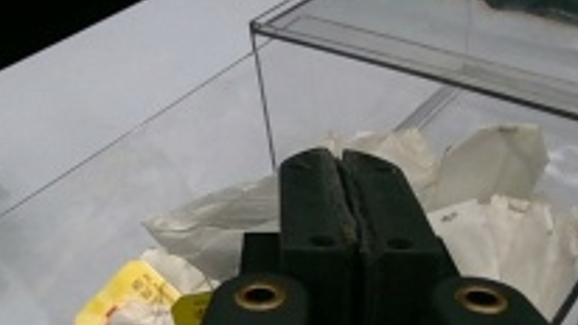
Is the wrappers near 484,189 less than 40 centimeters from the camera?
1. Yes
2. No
1.
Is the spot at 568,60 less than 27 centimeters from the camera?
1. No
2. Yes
1.
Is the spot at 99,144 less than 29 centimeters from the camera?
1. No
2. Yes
1.
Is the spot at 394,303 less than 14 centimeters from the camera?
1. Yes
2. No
1.
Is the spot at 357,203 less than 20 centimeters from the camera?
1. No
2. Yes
2.
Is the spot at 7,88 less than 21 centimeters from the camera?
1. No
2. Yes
1.
